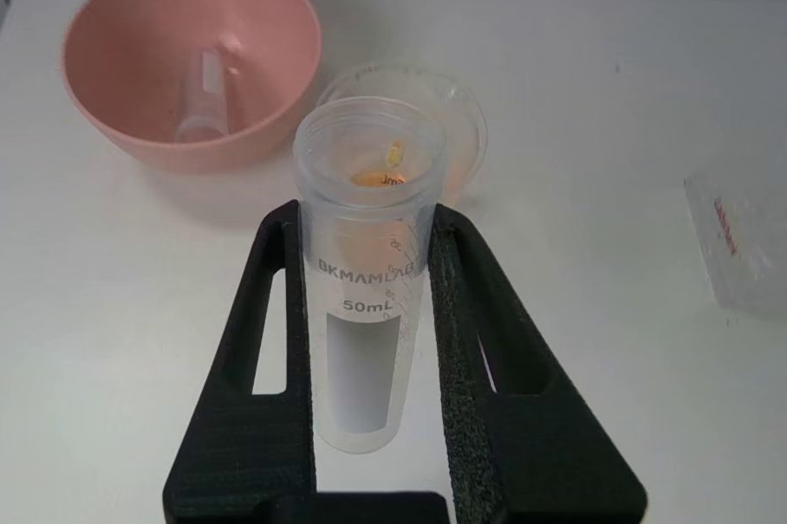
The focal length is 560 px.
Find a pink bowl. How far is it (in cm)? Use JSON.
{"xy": [186, 4], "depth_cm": 37.1}
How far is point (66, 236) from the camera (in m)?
0.36
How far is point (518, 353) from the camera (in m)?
0.09
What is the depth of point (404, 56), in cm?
41.6
